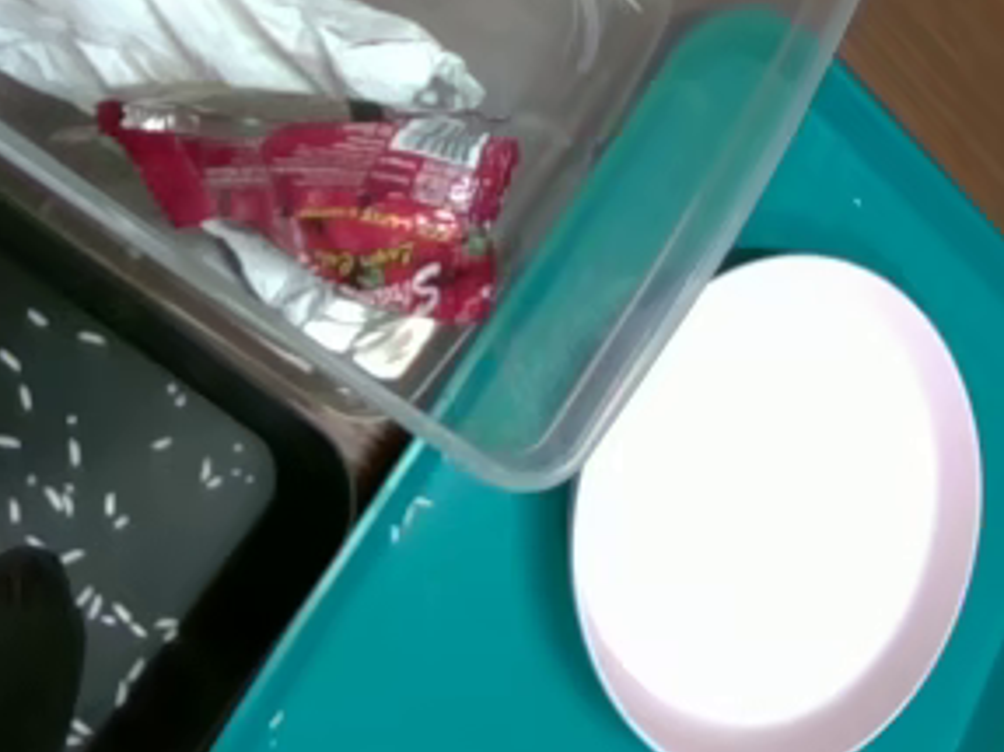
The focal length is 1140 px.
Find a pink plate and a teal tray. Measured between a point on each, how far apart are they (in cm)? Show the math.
Pink plate: pixel (774, 543), depth ~ 42.4 cm
Teal tray: pixel (425, 718), depth ~ 35.3 cm
Gap across the image ~ 12.3 cm
Depth gap = 42.4 - 35.3 = 7.1 cm
Straight-line distance = sqrt(gap across the image**2 + depth gap**2) = sqrt(12.3**2 + 7.1**2) = 14.2 cm
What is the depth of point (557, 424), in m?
0.281
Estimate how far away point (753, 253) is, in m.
0.426
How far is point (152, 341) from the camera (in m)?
0.314
